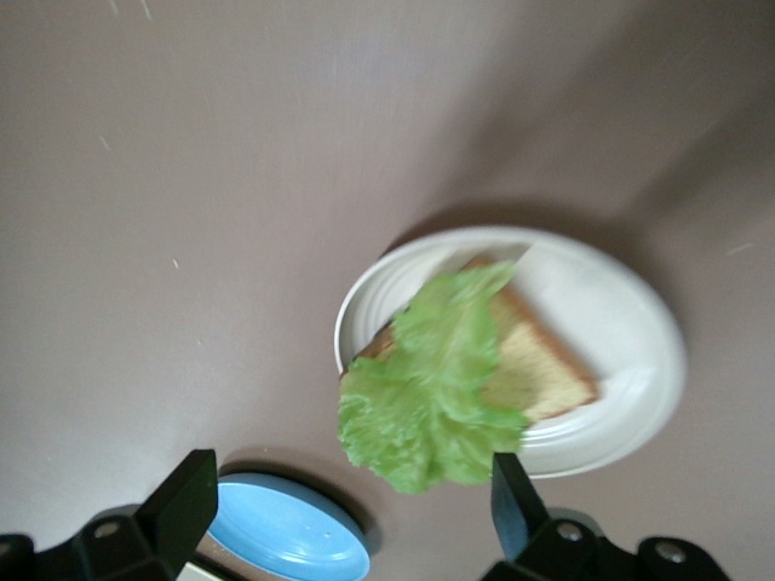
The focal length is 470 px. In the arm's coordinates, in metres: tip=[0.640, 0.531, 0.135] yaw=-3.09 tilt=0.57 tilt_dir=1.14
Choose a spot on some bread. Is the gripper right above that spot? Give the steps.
Bread: pixel (545, 362)
Where the gripper would land: (434, 268)
Offset right in the image: about 0.069 m
Offset up in the image: about -0.042 m
Image right, in the arm's axes = (cos(yaw), sin(yaw)) = (cos(-3.09), sin(-3.09)) = (-0.999, -0.052)
Image up, in the arm's axes = (-sin(yaw), cos(yaw)) = (0.052, -0.999)
Move = offset right * image right + offset up * image up = 0.069 * (-0.999, -0.052) + (-0.042) * (0.052, -0.999) = (-0.071, 0.038) m
New position = tip + move = (0.640, 0.531) + (-0.071, 0.038) = (0.569, 0.569) m
Distance to move = sqrt((-0.071)^2 + 0.038^2) = 0.081 m
Lined up (within 0.02 m)? 0.081 >= 0.02, so no
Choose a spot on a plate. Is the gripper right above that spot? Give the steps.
Plate: pixel (630, 314)
Where the gripper would land: (434, 268)
Offset right in the image: about 0.107 m
Offset up in the image: about -0.009 m
Image right, in the arm's axes = (cos(yaw), sin(yaw)) = (cos(-3.09), sin(-3.09)) = (-0.999, -0.052)
Image up, in the arm's axes = (-sin(yaw), cos(yaw)) = (0.052, -0.999)
Move = offset right * image right + offset up * image up = 0.107 * (-0.999, -0.052) + (-0.009) * (0.052, -0.999) = (-0.107, 0.003) m
New position = tip + move = (0.640, 0.531) + (-0.107, 0.003) = (0.533, 0.534) m
Distance to move = sqrt((-0.107)^2 + 0.003^2) = 0.107 m
Lined up (within 0.02 m)? 0.107 >= 0.02, so no
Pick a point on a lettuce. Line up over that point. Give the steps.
Lettuce: pixel (436, 392)
Where the gripper would land: (434, 268)
Offset right in the image: about 0.012 m
Offset up in the image: about -0.062 m
Image right, in the arm's axes = (cos(yaw), sin(yaw)) = (cos(-3.09), sin(-3.09)) = (-0.999, -0.052)
Image up, in the arm's axes = (-sin(yaw), cos(yaw)) = (0.052, -0.999)
Move = offset right * image right + offset up * image up = 0.012 * (-0.999, -0.052) + (-0.062) * (0.052, -0.999) = (-0.015, 0.061) m
New position = tip + move = (0.640, 0.531) + (-0.015, 0.061) = (0.625, 0.592) m
Distance to move = sqrt((-0.015)^2 + 0.061^2) = 0.063 m
Lined up before moving (within 0.02 m)? 0.063 >= 0.02, so no
